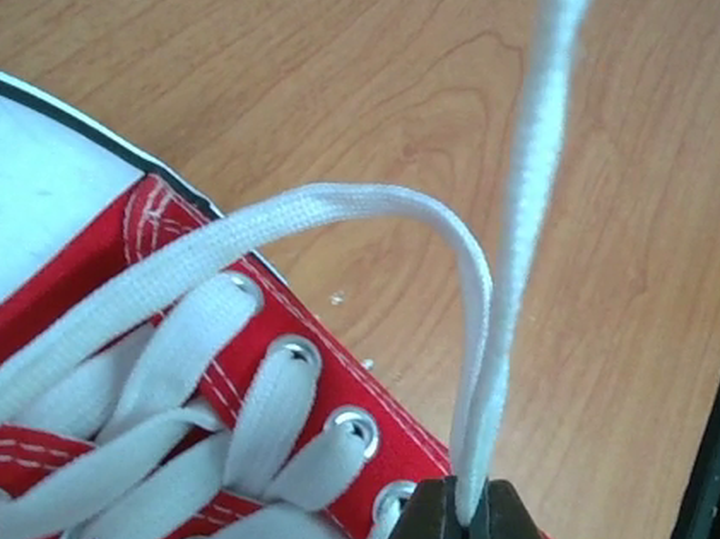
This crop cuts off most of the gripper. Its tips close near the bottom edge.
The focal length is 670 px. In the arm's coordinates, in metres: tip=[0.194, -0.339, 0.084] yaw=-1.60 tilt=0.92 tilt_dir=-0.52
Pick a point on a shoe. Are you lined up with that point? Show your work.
Shoe: pixel (120, 533)
Where the gripper would land if lowered vertically: (297, 520)
Offset right in the image ≈ -0.041 m
Offset up in the image ≈ -0.001 m
Image right, in the arm's axes = (cos(yaw), sin(yaw)) = (cos(-1.60), sin(-1.60)) = (-0.029, -1.000)
Image up, in the arm's axes = (-sin(yaw), cos(yaw)) = (1.000, -0.029)
Move = offset right · image right + offset up · image up = -0.041 · (-0.029, -1.000) + (-0.001) · (1.000, -0.029) = (0.000, 0.041) m
Goal = tip + move = (0.194, -0.339) + (0.000, 0.041) = (0.194, -0.298) m
Distance to move = √(0.000² + 0.041²) = 0.041 m
Lined up (within 0.02 m)? 0.041 ≥ 0.02, so no
